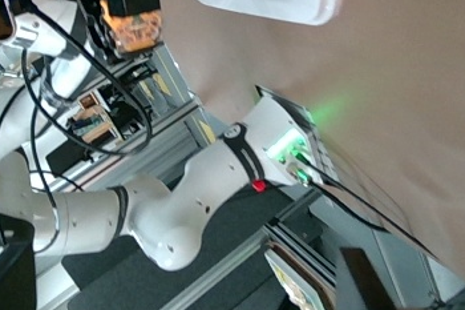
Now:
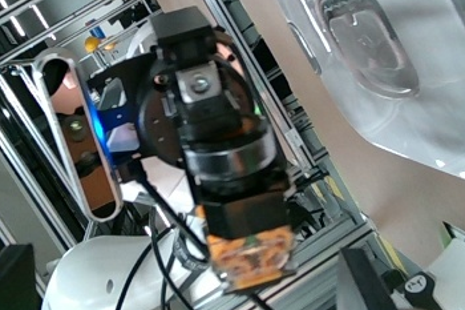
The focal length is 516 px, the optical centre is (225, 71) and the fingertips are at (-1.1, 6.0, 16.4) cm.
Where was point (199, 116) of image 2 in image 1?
out of view
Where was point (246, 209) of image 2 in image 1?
out of view
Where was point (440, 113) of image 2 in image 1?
out of view
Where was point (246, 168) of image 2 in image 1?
out of view
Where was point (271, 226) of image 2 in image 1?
[149, 9]
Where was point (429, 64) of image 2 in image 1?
out of view
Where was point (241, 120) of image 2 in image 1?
out of view
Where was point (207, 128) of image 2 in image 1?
out of view
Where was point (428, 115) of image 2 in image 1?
out of view
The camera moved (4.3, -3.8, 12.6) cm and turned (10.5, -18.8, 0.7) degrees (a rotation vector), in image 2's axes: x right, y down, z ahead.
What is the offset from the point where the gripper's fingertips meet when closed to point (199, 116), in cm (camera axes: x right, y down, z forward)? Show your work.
Same point in image 1: out of view, so can't triangulate
Depth ≈ 20.8 cm
Right of the camera = (x − centre x) × depth ÷ focal length = (199 − 225) × 20.8 ÷ 516 = -1.0 cm
Down from the camera = (y − centre y) × depth ÷ focal length = (116 − 71) × 20.8 ÷ 516 = 1.8 cm
Offset = (right, down, depth) − fingertips = (-1.0, 1.8, 20.8) − (-1.1, 6.0, 16.4) = (0.1, -4.2, 4.4) cm
Would the fingertips close on that exact spot? no
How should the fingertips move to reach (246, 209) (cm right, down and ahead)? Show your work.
Same point in image 1: out of view, so can't triangulate
Depth ≈ 19.7 cm
Right of the camera = (x − centre x) × depth ÷ focal length = (246 − 225) × 19.7 ÷ 516 = 0.8 cm
Down from the camera = (y − centre y) × depth ÷ focal length = (209 − 71) × 19.7 ÷ 516 = 5.3 cm
Offset = (right, down, depth) − fingertips = (0.8, 5.3, 19.7) − (-1.1, 6.0, 16.4) = (1.9, -0.7, 3.3) cm
Would the fingertips close on that exact spot? no
